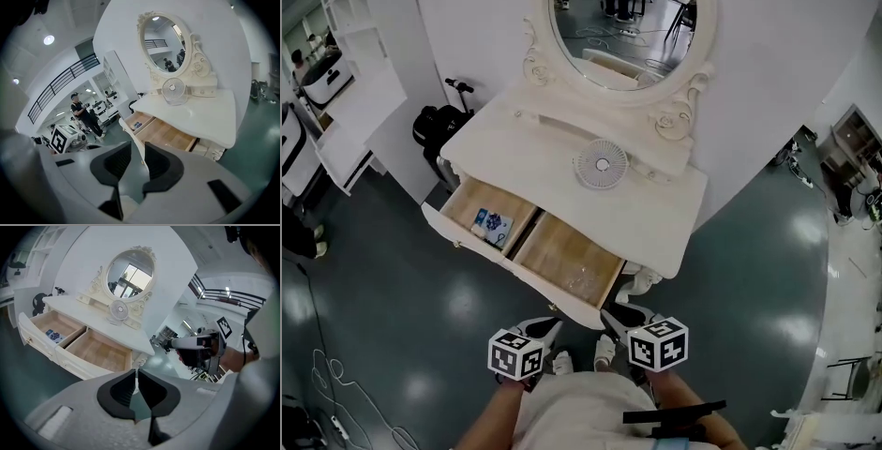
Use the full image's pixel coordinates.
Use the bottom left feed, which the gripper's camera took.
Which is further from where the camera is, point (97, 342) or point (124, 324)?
point (124, 324)

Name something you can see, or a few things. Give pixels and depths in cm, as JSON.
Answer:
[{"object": "drawer", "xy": [94, 350], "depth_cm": 35.2}]

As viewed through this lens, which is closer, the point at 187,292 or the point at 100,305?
the point at 100,305

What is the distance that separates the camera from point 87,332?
0.336 metres

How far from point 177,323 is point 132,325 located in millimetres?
4078

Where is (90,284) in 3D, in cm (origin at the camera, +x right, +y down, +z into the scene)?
(-49.9, -54.0, 47.5)

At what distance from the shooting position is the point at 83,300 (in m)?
0.459

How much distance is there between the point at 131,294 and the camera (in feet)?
2.094

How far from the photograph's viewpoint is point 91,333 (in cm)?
39.5

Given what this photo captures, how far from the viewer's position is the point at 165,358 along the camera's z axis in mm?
2518

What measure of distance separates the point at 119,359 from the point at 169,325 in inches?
156.61

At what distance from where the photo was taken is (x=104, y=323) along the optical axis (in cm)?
42.3

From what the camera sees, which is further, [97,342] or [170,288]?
[170,288]

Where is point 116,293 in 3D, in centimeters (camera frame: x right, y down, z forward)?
(-24.4, -47.2, 60.6)

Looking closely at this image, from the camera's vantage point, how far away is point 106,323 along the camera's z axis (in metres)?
0.429

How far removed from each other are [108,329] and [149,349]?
1.012ft

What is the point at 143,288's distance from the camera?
2.064ft

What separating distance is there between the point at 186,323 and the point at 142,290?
15.047ft
